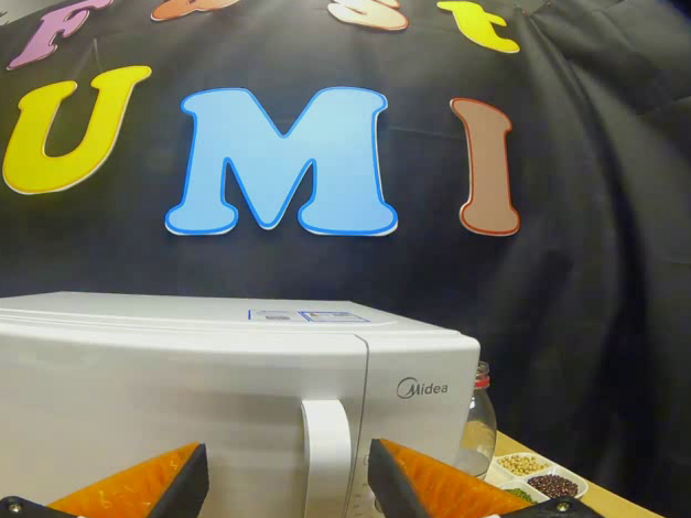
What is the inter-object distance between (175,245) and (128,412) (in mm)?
402

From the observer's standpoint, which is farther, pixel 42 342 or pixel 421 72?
pixel 421 72

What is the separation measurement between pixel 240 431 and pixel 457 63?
82.6cm

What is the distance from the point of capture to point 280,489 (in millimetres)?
146

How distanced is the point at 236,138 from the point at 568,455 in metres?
0.951

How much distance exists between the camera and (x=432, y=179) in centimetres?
57.2

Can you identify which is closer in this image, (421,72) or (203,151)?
(203,151)

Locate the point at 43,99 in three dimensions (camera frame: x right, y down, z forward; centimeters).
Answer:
(-58.4, -41.5, 47.3)

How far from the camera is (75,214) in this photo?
465 millimetres

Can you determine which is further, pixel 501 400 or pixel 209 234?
pixel 501 400

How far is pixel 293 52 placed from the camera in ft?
1.906

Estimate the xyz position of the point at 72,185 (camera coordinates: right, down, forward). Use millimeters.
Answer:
(-442, -160, 466)

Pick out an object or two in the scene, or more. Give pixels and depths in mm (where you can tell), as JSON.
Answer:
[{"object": "white microwave", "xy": [190, 411], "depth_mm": 141}, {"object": "glass jar", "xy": [478, 421]}]

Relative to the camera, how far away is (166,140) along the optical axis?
510 millimetres

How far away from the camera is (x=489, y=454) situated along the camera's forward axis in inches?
8.82

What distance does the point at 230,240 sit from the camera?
50.4 cm

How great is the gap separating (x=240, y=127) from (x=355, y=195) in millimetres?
223

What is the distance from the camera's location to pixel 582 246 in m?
0.617
